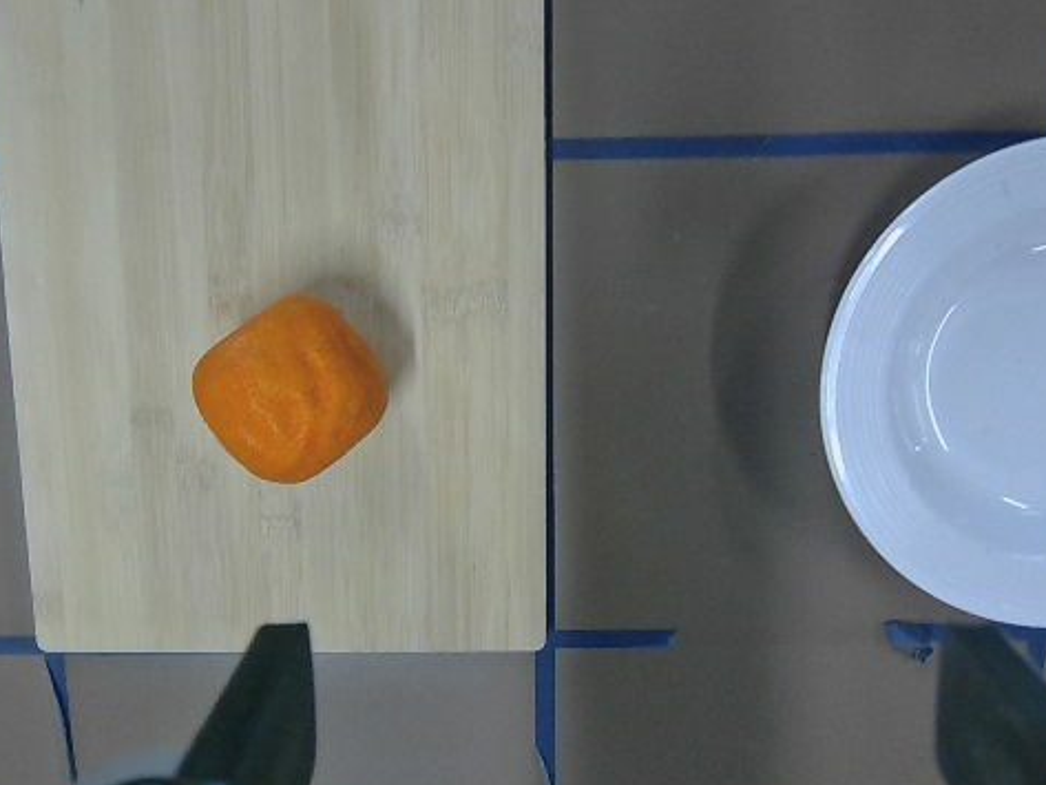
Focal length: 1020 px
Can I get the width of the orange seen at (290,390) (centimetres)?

6.8 centimetres.

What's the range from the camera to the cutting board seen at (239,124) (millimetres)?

411 millimetres.

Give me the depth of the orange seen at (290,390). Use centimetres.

38.0 centimetres.

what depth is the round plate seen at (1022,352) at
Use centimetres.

43.3 centimetres.

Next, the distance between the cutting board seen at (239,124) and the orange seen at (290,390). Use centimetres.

11.2 centimetres.

